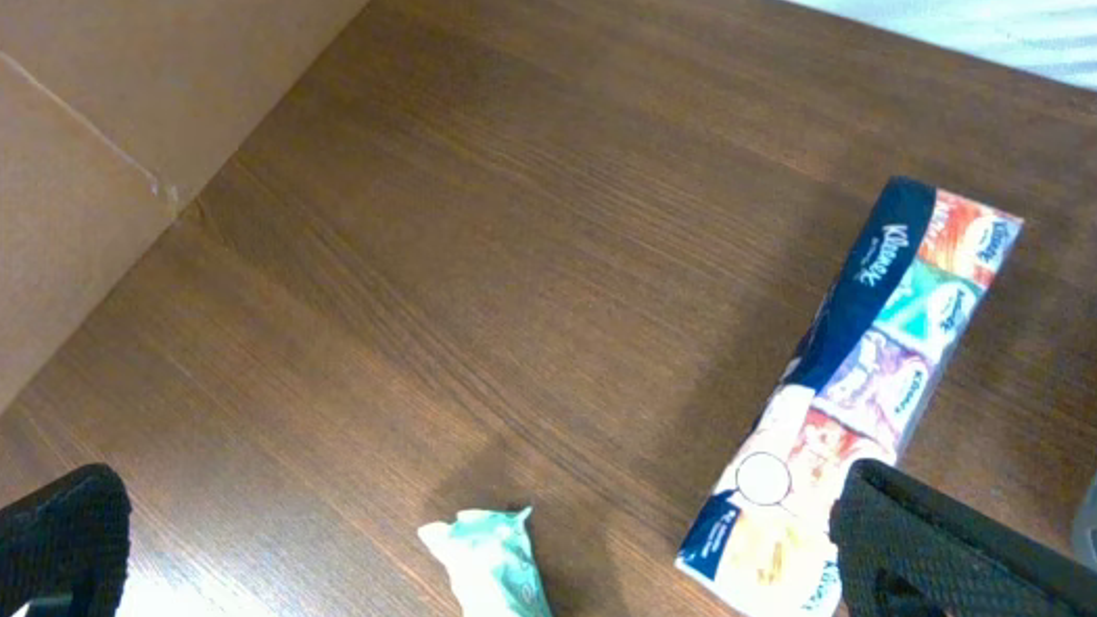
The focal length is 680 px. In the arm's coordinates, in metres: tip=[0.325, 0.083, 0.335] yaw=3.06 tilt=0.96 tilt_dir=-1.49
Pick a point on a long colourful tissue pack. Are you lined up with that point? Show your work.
Long colourful tissue pack: pixel (935, 241)
Where the gripper would land if it went straight down: (630, 589)
Error right in the image: about 0.188 m
Error up in the image: about 0.177 m
Image right, in the arm's axes = (cos(yaw), sin(yaw)) = (cos(3.06), sin(3.06)) = (-0.997, 0.082)
Image up, in the arm's axes = (-sin(yaw), cos(yaw)) = (-0.082, -0.997)
Move = error right * image right + error up * image up = 0.188 * (-0.997, 0.082) + 0.177 * (-0.082, -0.997) = (-0.202, -0.161) m
New position = tip + move = (0.325, 0.083) + (-0.202, -0.161) = (0.123, -0.078) m
Distance to move = sqrt((-0.202)^2 + (-0.161)^2) = 0.258 m
Lined up (within 0.02 m)? 0.258 >= 0.02, so no
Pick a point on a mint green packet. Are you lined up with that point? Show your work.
Mint green packet: pixel (479, 544)
Where the gripper would land if it went straight down: (630, 589)
Error right in the image: about -0.079 m
Error up in the image: about 0.022 m
Image right, in the arm's axes = (cos(yaw), sin(yaw)) = (cos(3.06), sin(3.06)) = (-0.997, 0.082)
Image up, in the arm's axes = (-sin(yaw), cos(yaw)) = (-0.082, -0.997)
Move = error right * image right + error up * image up = -0.079 * (-0.997, 0.082) + 0.022 * (-0.082, -0.997) = (0.077, -0.028) m
New position = tip + move = (0.325, 0.083) + (0.077, -0.028) = (0.402, 0.055) m
Distance to move = sqrt(0.077^2 + (-0.028)^2) = 0.082 m
Lined up (within 0.02 m)? 0.082 >= 0.02, so no
